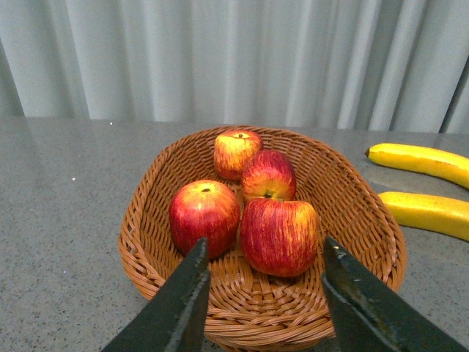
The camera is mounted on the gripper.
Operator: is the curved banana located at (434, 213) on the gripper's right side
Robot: yes
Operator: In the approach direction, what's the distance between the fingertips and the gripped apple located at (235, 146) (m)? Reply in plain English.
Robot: To be level with the gripped apple located at (235, 146), the gripper must still advance 0.270 m.
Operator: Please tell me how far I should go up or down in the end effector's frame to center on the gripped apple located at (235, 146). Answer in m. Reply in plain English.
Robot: The gripper's vertical error to the gripped apple located at (235, 146), expressed in its own frame, is 0.080 m down.
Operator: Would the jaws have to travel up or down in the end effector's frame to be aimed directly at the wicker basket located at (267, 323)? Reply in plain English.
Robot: For pointing at the wicker basket located at (267, 323), the required vertical shift in the gripper's frame is down.
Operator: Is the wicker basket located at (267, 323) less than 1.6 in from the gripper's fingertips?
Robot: no
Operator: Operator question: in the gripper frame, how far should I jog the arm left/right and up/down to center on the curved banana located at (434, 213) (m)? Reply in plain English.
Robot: The alignment correction needed for the curved banana located at (434, 213) in the end effector's frame is 0.224 m to the right and 0.132 m down.
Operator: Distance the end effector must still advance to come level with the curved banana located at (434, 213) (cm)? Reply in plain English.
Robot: Projected onto the approach axis, the distance from the fingertips to the curved banana located at (434, 213) comes to 19.6 cm.
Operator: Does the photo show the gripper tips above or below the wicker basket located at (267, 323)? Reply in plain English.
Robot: The gripper tips appear above the wicker basket located at (267, 323) in the photo.
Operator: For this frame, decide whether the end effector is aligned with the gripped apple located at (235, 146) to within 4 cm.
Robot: no
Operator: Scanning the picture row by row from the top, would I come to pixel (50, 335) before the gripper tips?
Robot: No.
